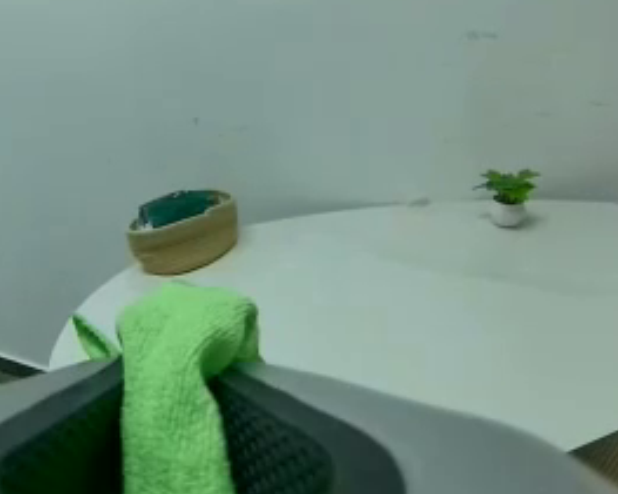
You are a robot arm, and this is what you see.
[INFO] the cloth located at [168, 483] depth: 7.5 cm
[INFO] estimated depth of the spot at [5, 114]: 67.4 cm
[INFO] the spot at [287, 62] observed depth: 64.7 cm
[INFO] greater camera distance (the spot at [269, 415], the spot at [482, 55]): The spot at [482, 55]
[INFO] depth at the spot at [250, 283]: 53.6 cm
